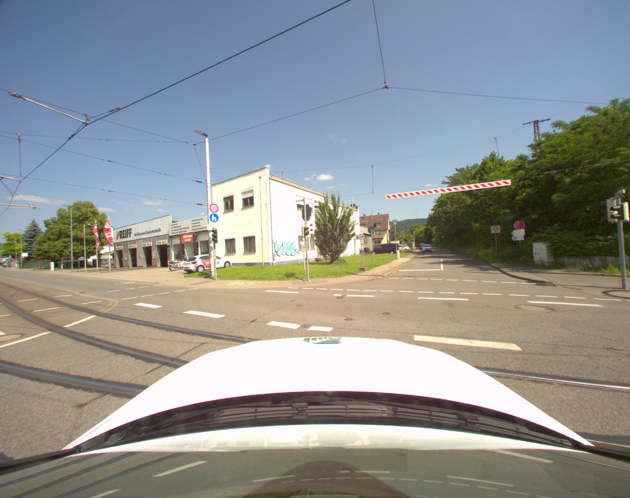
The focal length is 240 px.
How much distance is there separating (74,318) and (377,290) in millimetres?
9538

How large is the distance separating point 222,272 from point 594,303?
711 inches

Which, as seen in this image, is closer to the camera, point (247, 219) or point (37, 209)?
point (37, 209)

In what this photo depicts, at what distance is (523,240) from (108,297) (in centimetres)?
2530

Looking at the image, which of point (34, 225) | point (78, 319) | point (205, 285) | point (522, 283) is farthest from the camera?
point (34, 225)

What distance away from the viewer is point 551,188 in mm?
15303

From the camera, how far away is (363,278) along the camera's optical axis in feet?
42.6

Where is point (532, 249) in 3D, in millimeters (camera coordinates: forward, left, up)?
(14292, -12927, -89)

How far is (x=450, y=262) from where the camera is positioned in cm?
2002

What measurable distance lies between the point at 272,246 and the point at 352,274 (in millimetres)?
9488

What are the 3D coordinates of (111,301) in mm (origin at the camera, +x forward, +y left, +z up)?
(8930, 7872, -2030)

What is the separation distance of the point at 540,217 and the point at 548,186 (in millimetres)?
1953

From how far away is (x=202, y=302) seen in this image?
8.02 m

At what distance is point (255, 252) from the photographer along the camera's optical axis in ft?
71.6

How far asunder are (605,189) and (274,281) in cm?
1672

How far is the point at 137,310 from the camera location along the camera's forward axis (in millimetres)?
7126

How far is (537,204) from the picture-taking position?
51.2ft

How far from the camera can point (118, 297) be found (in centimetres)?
1031

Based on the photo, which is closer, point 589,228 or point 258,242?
point 589,228

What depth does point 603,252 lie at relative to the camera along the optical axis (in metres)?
11.2

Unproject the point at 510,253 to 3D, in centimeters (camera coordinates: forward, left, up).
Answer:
(1668, -1349, -41)

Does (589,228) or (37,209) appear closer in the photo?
(589,228)

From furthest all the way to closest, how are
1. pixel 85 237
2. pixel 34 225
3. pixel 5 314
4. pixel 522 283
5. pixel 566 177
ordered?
pixel 34 225
pixel 85 237
pixel 566 177
pixel 522 283
pixel 5 314
